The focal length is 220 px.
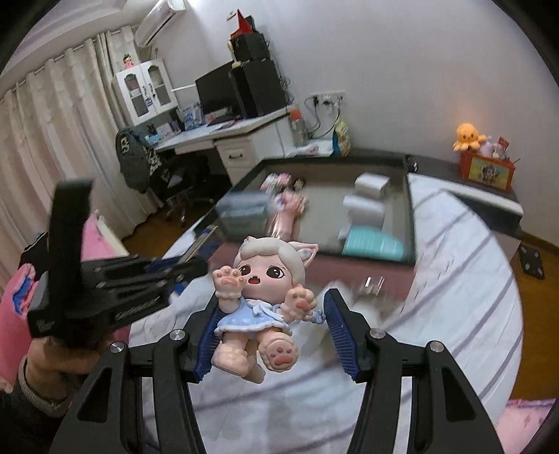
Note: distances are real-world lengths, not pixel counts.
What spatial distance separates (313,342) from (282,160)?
13.25 inches

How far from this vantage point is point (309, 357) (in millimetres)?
178

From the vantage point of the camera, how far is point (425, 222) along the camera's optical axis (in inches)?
10.02

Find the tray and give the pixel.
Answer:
(409, 224)

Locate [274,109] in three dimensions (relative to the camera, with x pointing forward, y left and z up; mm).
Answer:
(1193, 3, 831)

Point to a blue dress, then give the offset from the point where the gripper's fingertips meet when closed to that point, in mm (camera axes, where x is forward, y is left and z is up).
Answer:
[247,317], offset (-42, 13, 3)

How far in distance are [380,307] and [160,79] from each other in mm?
2675

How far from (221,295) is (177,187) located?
6.085 ft

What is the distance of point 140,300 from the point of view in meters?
0.120

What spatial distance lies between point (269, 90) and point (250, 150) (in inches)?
17.47

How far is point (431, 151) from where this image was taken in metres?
0.954

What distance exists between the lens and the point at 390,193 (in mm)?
321

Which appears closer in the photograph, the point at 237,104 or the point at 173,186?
the point at 237,104

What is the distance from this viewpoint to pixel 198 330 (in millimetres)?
76

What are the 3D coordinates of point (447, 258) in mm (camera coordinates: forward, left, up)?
(202, -210, -24)

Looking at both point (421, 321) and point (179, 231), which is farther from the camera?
point (179, 231)

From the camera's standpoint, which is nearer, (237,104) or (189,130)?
(237,104)

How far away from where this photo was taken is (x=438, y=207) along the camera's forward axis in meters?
0.265

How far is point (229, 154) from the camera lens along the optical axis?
3.973ft
